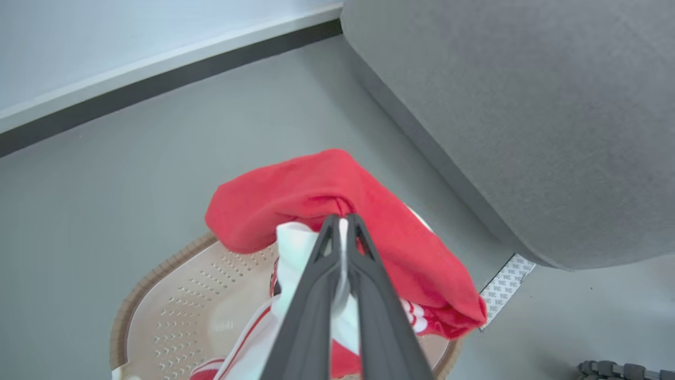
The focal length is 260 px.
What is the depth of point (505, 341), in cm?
42.2
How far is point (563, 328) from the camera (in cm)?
44.6
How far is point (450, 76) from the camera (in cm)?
30.9
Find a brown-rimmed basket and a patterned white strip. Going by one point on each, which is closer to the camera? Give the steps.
Brown-rimmed basket: pixel (174, 295), depth: about 25.9 cm
Patterned white strip: pixel (503, 287), depth: about 45.2 cm
Compare the depths: 25.9 < 45.2
Answer: brown-rimmed basket
